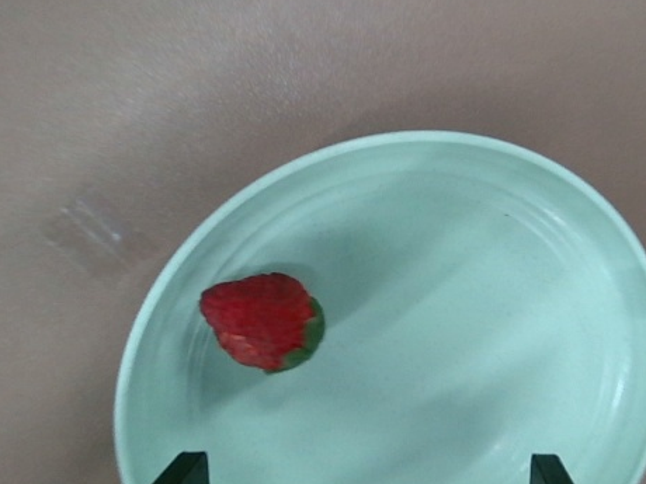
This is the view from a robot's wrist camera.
camera-nearest of the strawberry and the round shallow plate = The strawberry
the strawberry span across = 3 centimetres
